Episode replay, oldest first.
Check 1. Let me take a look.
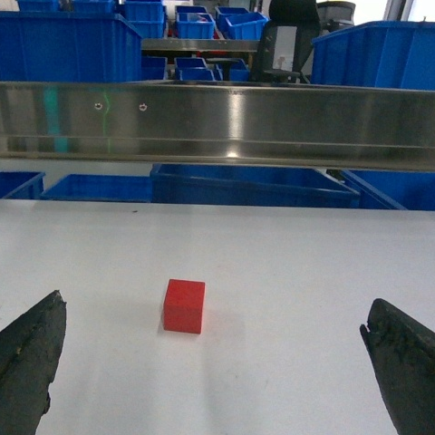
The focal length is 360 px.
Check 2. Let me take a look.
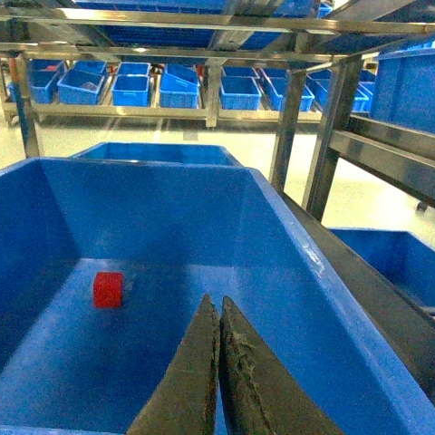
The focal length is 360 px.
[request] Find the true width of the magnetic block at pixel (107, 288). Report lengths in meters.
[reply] 0.039 m
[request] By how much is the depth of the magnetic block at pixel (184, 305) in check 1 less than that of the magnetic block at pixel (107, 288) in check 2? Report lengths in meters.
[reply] 0.147 m
